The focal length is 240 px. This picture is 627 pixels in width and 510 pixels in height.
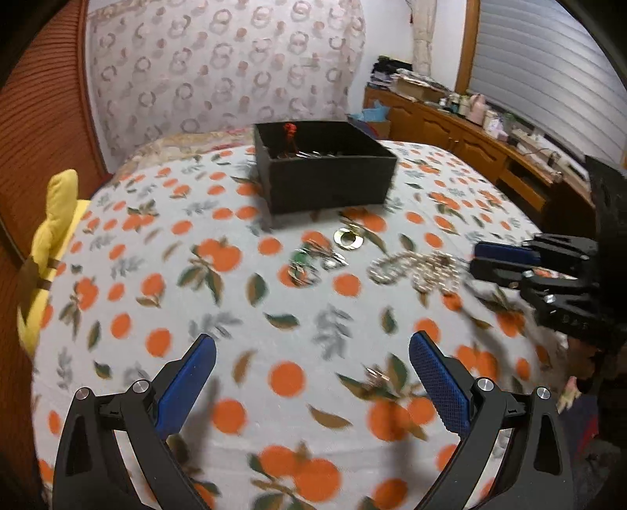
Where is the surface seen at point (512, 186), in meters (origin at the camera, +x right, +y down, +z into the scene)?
(1.089, -0.438, 0.924)

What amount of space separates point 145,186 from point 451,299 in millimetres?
375

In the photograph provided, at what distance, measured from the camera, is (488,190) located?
334mm

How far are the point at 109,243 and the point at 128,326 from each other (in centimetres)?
11.5

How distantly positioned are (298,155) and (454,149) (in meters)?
1.450

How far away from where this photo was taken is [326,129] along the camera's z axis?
11.12 inches

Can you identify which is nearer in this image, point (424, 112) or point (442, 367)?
point (442, 367)

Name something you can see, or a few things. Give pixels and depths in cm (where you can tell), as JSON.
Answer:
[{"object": "pearl necklace", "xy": [415, 267]}, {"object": "yellow plush toy", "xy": [50, 235]}, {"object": "wooden cabinet", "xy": [470, 137], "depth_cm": 108.3}, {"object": "black box", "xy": [325, 168], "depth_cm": 19.7}]

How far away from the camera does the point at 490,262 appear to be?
0.462 feet

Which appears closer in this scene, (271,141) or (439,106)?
(271,141)

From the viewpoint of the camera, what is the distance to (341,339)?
0.146 m

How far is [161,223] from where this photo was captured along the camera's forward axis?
0.675ft

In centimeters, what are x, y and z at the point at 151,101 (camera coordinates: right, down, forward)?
(-128.0, -131.2, 124.6)

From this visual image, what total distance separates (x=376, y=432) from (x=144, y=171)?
42.4 centimetres

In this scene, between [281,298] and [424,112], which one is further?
[424,112]

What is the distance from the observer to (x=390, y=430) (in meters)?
0.108

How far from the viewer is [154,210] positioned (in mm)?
220

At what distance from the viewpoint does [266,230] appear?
8.16 inches
